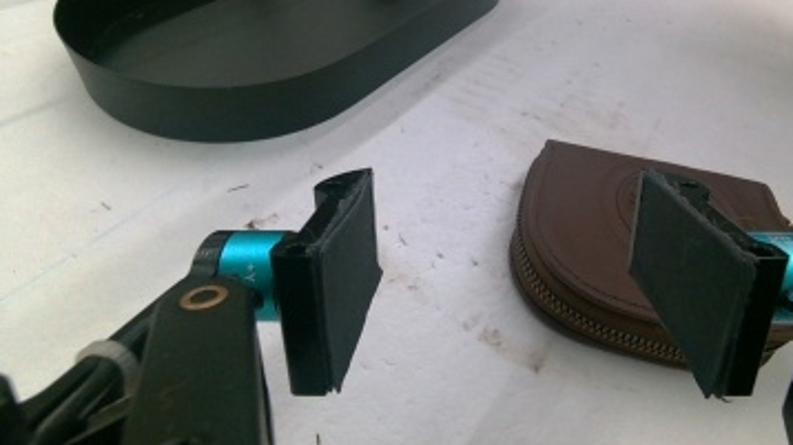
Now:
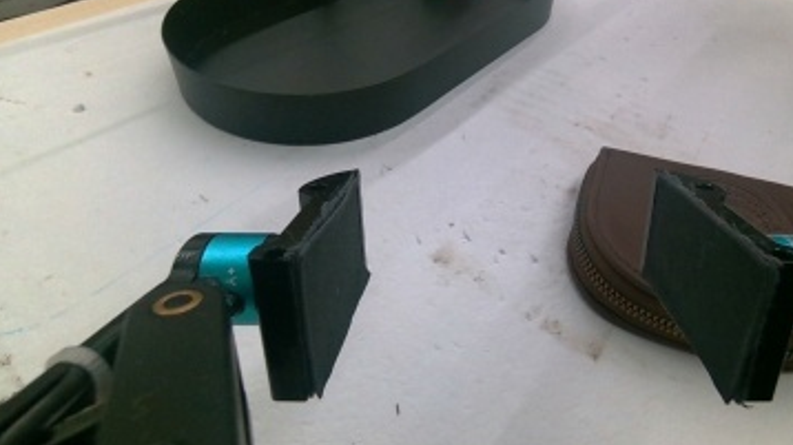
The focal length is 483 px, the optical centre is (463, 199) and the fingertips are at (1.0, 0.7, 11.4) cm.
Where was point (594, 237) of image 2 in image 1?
[533, 237]
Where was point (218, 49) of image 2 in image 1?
[132, 35]
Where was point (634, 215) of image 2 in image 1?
[580, 211]
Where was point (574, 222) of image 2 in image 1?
[517, 220]
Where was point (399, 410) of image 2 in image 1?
[320, 441]
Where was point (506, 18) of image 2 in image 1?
[453, 0]
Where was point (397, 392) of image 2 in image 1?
[319, 420]
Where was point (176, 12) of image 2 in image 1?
out of view
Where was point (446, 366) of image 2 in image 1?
[374, 387]
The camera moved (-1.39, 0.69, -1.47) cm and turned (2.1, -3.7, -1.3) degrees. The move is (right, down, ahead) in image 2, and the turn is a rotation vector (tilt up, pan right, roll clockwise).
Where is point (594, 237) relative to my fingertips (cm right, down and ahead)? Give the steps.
Match in image 1: (533, 237)
Lens distortion: small
Without the rotation = (533, 237) rotated by (-2.1, 3.7, 1.3) degrees = (564, 257)
Shift in x = 564 - 594 = -30 px
Pixels from centre = 564 - 463 = 101 px
Depth = (focal length · move right - pixels from centre · move ahead) / shift = (483 · (-1.39) - 101 · (-1.47)) / (-30) = (-671.37 - (-148.47)) / (-30) = -522.9 / (-30) = 17.4 cm
Right of the camera = (x - centre x) · depth / focal length = (594 - 463) · 17.4 / 483 = 4.7 cm
Down from the camera = (y - centre y) · depth / focal length = (237 - 199) · 17.4 / 483 = 1.4 cm
Offset = (right, down, depth) - fingertips = (4.7, 1.4, 17.4) - (1.0, 0.7, 11.4) = (3.7, 0.7, 6.0) cm
Between the fingers? no
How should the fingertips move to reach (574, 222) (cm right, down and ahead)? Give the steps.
Match in image 1: (517, 220)
Lens distortion: small
Without the rotation = (517, 220) rotated by (-2.1, 3.7, 1.3) degrees = (548, 240)
Shift in x = 548 - 574 = -26 px
Pixels from centre = 548 - 463 = 85 px
Depth = (focal length · move right - pixels from centre · move ahead) / shift = (483 · (-1.39) - 85 · (-1.47)) / (-26) = (-671.37 - (-124.95)) / (-26) = -546.42 / (-26) = 21.0 cm
Right of the camera = (x - centre x) · depth / focal length = (574 - 463) · 21.0 / 483 = 4.8 cm
Down from the camera = (y - centre y) · depth / focal length = (222 - 199) · 21.0 / 483 = 1.0 cm
Offset = (right, down, depth) - fingertips = (4.8, 1.0, 21.0) - (1.0, 0.7, 11.4) = (3.8, 0.3, 9.6) cm
Between the fingers? no
